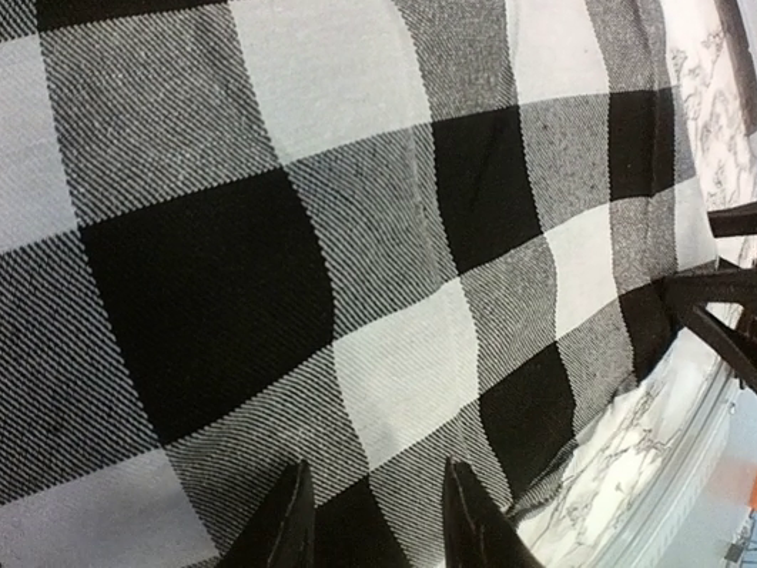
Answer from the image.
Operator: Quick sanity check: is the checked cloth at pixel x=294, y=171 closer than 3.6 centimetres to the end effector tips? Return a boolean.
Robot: False
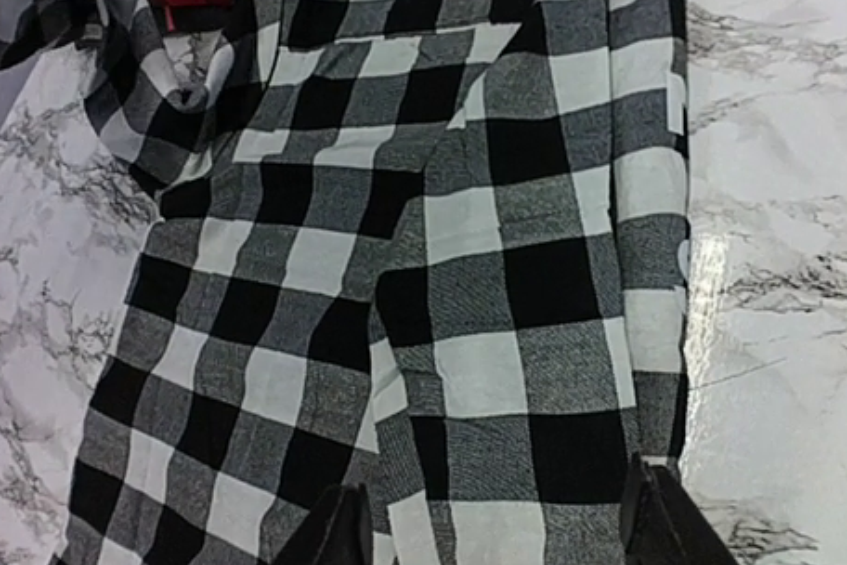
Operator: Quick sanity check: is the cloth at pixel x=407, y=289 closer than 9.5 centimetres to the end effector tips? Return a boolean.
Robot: False
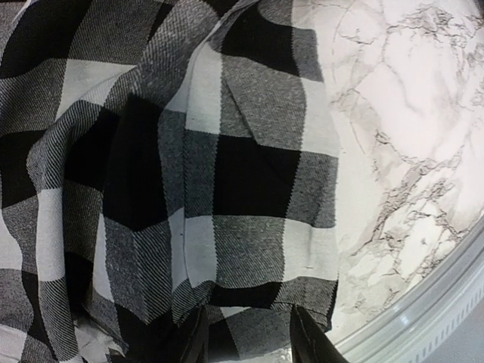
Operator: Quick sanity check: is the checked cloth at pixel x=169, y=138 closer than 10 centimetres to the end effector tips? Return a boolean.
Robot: True
